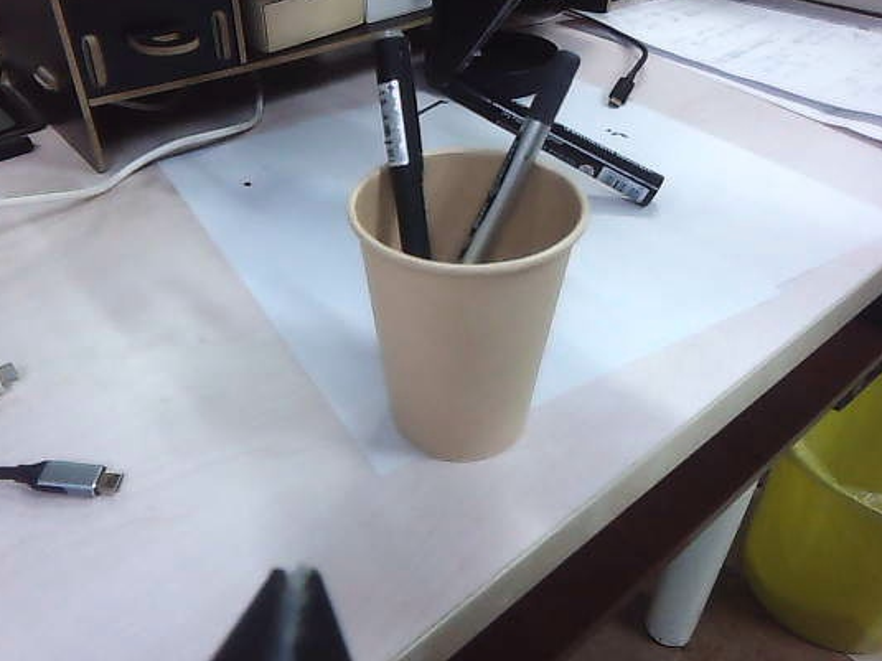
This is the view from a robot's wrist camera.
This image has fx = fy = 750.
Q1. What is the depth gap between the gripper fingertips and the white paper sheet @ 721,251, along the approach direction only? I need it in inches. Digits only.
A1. 10.7

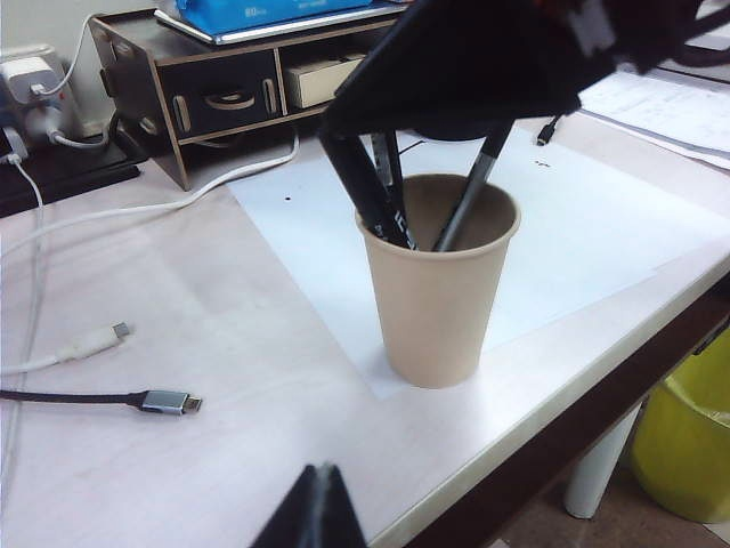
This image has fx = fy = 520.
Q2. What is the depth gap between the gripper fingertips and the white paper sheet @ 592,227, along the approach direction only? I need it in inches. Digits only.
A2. 11.7

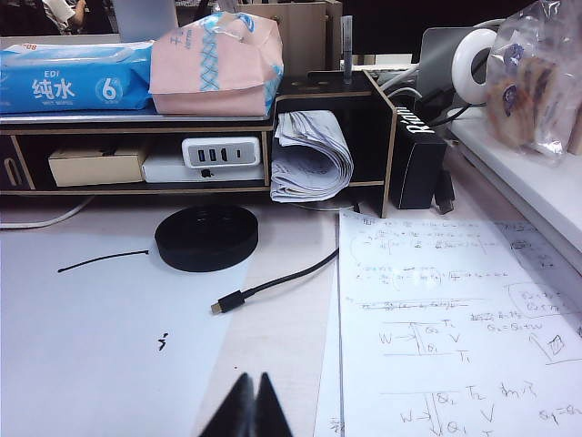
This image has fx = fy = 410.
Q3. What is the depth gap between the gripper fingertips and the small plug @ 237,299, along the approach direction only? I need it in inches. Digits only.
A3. 7.3

